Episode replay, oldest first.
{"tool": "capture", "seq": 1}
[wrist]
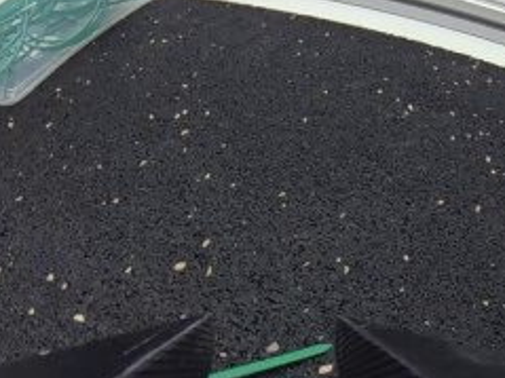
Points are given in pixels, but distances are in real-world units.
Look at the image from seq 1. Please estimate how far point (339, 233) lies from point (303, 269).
About 0.032 m.

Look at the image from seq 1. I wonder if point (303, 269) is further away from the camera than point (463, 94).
No.

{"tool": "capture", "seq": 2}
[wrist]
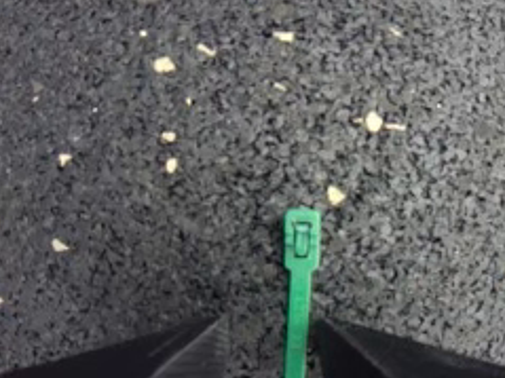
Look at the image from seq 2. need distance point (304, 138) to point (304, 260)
About 0.031 m.

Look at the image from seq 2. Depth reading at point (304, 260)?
About 0.115 m.

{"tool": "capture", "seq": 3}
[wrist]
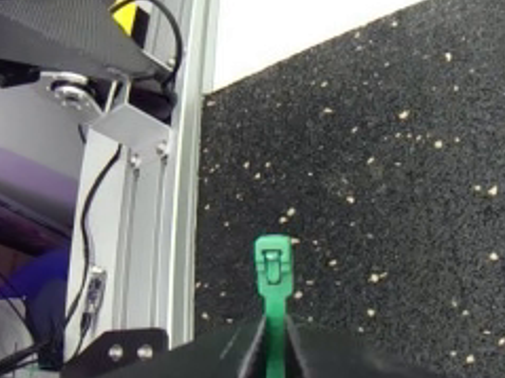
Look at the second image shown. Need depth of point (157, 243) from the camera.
About 0.117 m.

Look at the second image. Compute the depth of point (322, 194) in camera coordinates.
About 0.118 m.

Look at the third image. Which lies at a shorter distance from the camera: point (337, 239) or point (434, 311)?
Point (434, 311).

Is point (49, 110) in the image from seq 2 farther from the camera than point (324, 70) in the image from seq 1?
No.

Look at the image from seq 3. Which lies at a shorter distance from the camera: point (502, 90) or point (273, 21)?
Point (502, 90).

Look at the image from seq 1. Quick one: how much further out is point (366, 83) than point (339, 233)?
About 0.104 m.

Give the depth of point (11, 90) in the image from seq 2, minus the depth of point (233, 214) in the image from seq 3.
-0.261 m.

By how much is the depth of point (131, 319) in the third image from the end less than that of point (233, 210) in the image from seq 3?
0.163 m.

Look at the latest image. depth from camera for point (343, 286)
About 0.302 m.

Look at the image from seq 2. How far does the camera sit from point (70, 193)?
About 0.119 m.

